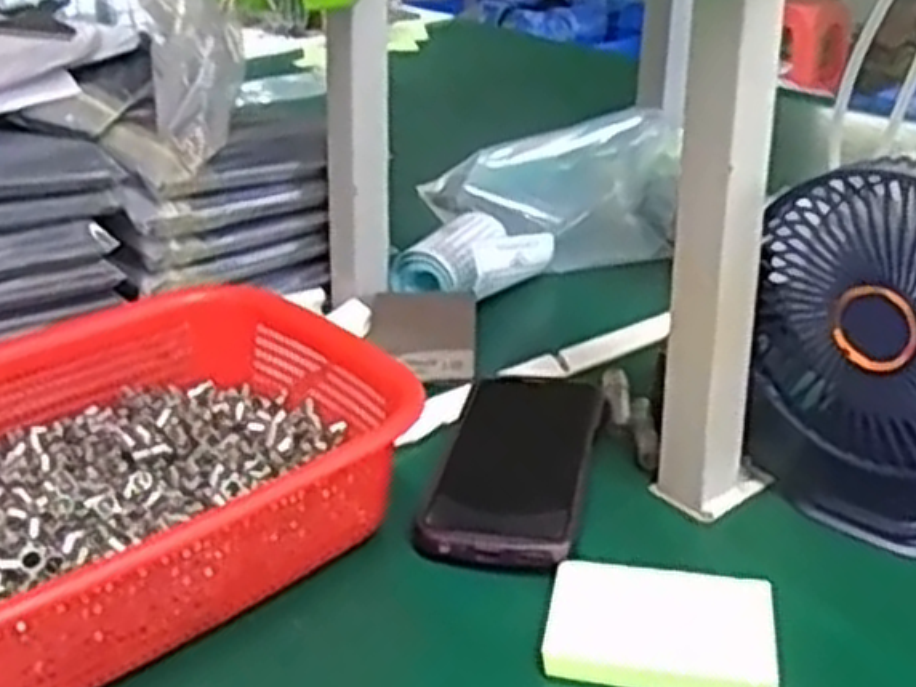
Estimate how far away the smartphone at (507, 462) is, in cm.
60.8
